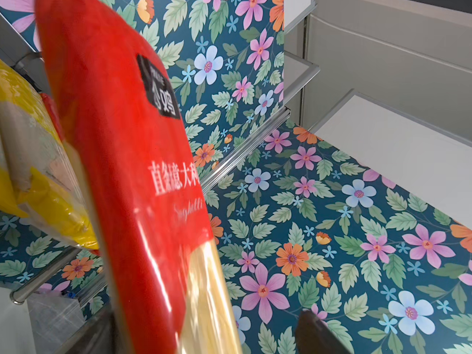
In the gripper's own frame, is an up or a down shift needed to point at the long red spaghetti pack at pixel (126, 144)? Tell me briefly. You'd move up.
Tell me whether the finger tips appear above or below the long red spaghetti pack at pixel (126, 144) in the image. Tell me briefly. The finger tips appear below the long red spaghetti pack at pixel (126, 144) in the image.
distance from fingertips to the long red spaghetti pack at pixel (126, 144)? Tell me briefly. Estimated at 7.0 cm.
